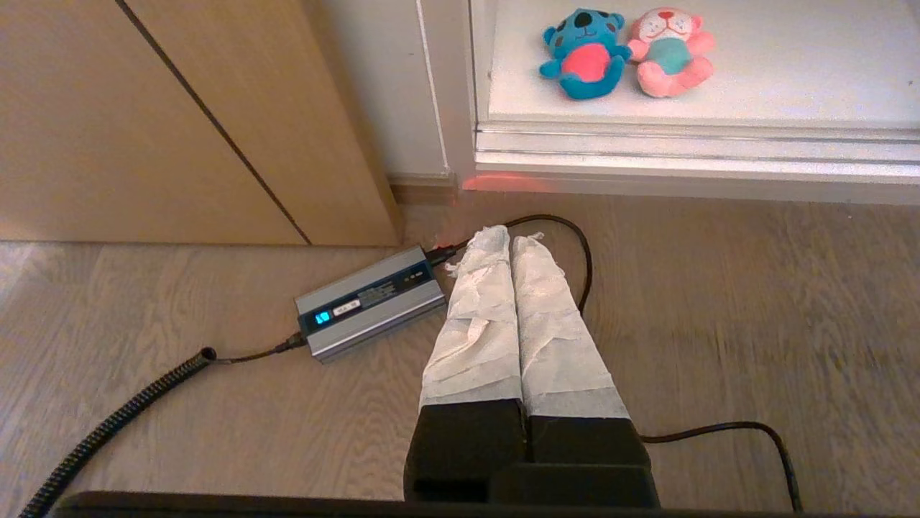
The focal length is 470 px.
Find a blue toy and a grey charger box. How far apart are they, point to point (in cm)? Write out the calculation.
Blue toy: pixel (589, 60), depth ≈ 79.5 cm
Grey charger box: pixel (384, 296), depth ≈ 75.4 cm
Gap in the image plane ≈ 52.5 cm
Depth gap = 79.5 - 75.4 = 4.1 cm
Total distance = sqrt(gap in the image plane^2 + depth gap^2) = sqrt(52.5^2 + 4.1^2) = 52.7 cm
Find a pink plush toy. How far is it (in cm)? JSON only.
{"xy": [672, 42], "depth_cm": 80.0}
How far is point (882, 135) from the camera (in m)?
0.783
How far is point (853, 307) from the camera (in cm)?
74.1
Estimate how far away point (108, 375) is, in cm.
79.5
